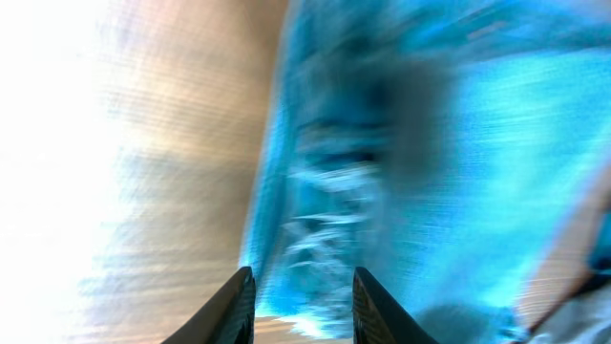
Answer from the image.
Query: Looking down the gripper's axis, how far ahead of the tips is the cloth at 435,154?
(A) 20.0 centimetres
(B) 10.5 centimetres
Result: B
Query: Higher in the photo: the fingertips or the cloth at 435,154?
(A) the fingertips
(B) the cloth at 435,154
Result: B
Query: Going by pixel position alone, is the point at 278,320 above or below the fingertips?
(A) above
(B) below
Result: B
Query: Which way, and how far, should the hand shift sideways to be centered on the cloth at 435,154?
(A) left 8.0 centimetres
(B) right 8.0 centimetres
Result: B
